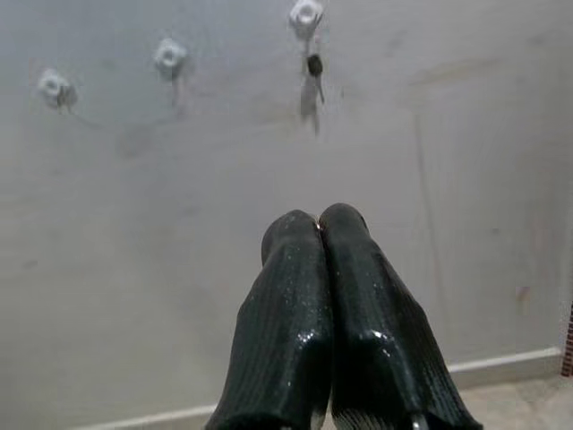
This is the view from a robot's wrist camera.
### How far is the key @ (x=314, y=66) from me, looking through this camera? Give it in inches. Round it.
That's 25 inches.

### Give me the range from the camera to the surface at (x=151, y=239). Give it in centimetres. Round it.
The camera is 78 centimetres from the surface at (x=151, y=239).

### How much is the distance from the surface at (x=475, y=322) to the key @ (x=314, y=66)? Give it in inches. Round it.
Close to 27 inches.

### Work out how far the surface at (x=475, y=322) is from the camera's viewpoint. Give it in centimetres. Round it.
Around 86 centimetres.

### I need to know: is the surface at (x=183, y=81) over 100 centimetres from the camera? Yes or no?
no

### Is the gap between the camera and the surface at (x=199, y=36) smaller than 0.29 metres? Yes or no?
no

